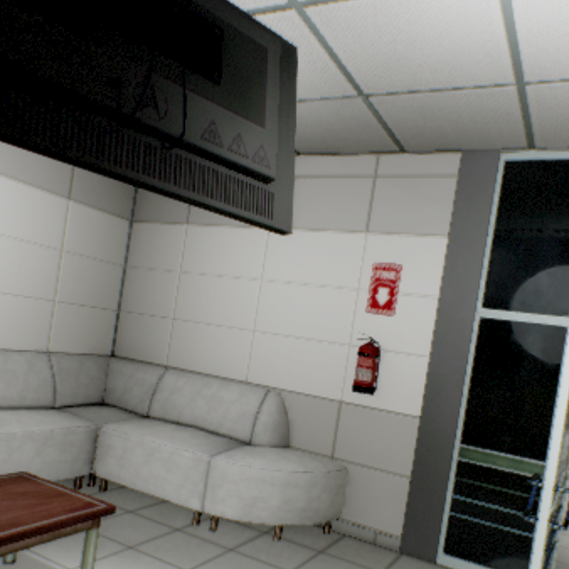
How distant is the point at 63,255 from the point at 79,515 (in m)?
3.25

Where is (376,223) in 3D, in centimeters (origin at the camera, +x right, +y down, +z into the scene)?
(80, -51, 476)

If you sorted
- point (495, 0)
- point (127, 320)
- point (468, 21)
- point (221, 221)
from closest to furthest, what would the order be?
point (495, 0), point (468, 21), point (221, 221), point (127, 320)

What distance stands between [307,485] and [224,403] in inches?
47.4

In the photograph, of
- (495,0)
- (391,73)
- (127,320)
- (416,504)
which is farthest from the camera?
(127,320)

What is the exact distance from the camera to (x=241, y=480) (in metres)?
4.00

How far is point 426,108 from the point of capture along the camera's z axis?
3.84 m

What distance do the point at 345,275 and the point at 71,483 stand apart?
10.2ft

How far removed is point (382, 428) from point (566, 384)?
1.73m

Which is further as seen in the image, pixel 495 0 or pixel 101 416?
pixel 101 416

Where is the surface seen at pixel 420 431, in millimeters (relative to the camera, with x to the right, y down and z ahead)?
(1107, 1211, 4237)

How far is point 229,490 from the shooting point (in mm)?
4012

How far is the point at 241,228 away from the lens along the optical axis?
5.43 m

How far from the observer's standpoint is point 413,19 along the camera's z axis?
2.91 metres

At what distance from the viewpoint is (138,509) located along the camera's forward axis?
4.32 meters

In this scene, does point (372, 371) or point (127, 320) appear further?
point (127, 320)

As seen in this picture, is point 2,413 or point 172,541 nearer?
point 172,541

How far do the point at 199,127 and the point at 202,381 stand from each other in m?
3.49

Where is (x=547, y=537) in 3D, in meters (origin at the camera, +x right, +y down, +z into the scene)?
(1.71, 1.64, 3.26)

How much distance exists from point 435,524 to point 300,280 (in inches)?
94.6

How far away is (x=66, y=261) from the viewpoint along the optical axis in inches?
213

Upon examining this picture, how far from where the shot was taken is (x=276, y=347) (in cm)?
503

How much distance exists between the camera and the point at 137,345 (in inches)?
230
